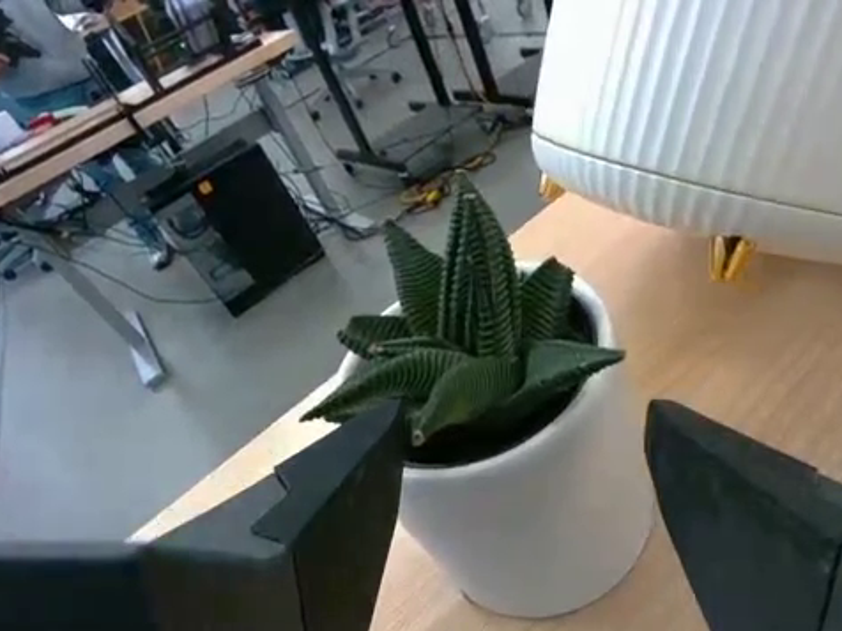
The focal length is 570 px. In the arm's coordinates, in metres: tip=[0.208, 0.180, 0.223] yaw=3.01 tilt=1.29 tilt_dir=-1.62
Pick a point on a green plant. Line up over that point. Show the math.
Green plant: pixel (474, 356)
Spot straight below the gripper: (601, 625)
Offset right in the picture ≈ -0.010 m
Offset up in the picture ≈ 0.023 m
Picture right, in the arm's axes = (cos(yaw), sin(yaw)) = (cos(3.01), sin(3.01)) = (-0.991, 0.131)
Picture up, in the arm's axes = (-sin(yaw), cos(yaw)) = (-0.131, -0.991)
Move = offset right * picture right + offset up * picture up = -0.010 * (-0.991, 0.131) + 0.023 * (-0.131, -0.991) = (0.007, -0.024) m
Goal = tip + move = (0.208, 0.180) + (0.007, -0.024) = (0.215, 0.156) m
Length of the move = sqrt(0.007^2 + (-0.024)^2) = 0.025 m
Already lined up (within 0.02 m)? 0.025 >= 0.02, so no
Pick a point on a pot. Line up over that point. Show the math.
Pot: pixel (529, 520)
Spot straight below the gripper: (601, 625)
Offset right in the picture ≈ -0.009 m
Offset up in the picture ≈ 0.005 m
Picture right, in the arm's axes = (cos(yaw), sin(yaw)) = (cos(3.01), sin(3.01)) = (-0.991, 0.131)
Picture up, in the arm's axes = (-sin(yaw), cos(yaw)) = (-0.131, -0.991)
Move = offset right * picture right + offset up * picture up = -0.009 * (-0.991, 0.131) + 0.005 * (-0.131, -0.991) = (0.008, -0.006) m
Goal = tip + move = (0.208, 0.180) + (0.008, -0.006) = (0.216, 0.174) m
Length of the move = sqrt(0.008^2 + (-0.006)^2) = 0.010 m
Already lined up (within 0.02 m)? 0.010 < 0.02, so yes
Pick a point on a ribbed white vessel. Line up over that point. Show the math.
Ribbed white vessel: pixel (784, 122)
Spot straight below the gripper: (601, 625)
Offset right in the picture ≈ 0.076 m
Offset up in the picture ≈ 0.069 m
Picture right, in the arm's axes = (cos(yaw), sin(yaw)) = (cos(3.01), sin(3.01)) = (-0.991, 0.131)
Picture up, in the arm's axes = (-sin(yaw), cos(yaw)) = (-0.131, -0.991)
Move = offset right * picture right + offset up * picture up = 0.076 * (-0.991, 0.131) + 0.069 * (-0.131, -0.991) = (-0.084, -0.058) m
Goal = tip + move = (0.208, 0.180) + (-0.084, -0.058) = (0.124, 0.122) m
Length of the move = sqrt((-0.084)^2 + (-0.058)^2) = 0.102 m
Already lined up (within 0.02 m)? 0.102 >= 0.02, so no
